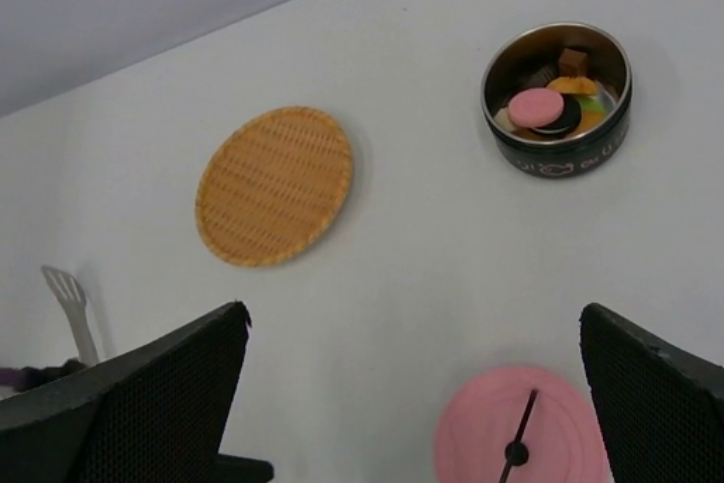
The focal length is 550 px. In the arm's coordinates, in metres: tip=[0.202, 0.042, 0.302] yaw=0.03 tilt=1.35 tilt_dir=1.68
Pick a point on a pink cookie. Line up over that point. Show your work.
Pink cookie: pixel (537, 106)
Spot straight below the gripper: (544, 433)
Error right in the image ≈ 0.023 m
Error up in the image ≈ 0.245 m
Image right, in the arm's axes = (cos(yaw), sin(yaw)) = (cos(0.03), sin(0.03)) = (1.000, 0.030)
Image up, in the arm's axes = (-sin(yaw), cos(yaw)) = (-0.030, 1.000)
Move = error right × image right + error up × image up = 0.023 × (1.000, 0.030) + 0.245 × (-0.030, 1.000) = (0.016, 0.246) m
Target = tip + move = (0.202, 0.042) + (0.016, 0.246) = (0.218, 0.288) m
Length of the move = √(0.016² + 0.246²) = 0.247 m
Lined up to begin with (within 0.02 m)? 0.247 ≥ 0.02, so no
